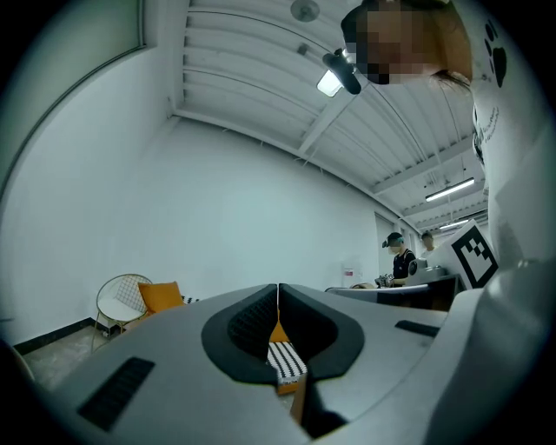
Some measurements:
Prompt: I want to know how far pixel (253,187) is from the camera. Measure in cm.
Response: 188.1

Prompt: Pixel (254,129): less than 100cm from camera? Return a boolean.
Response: False

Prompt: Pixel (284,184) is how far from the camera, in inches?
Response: 83.7

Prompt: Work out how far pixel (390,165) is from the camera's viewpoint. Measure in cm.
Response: 223.6

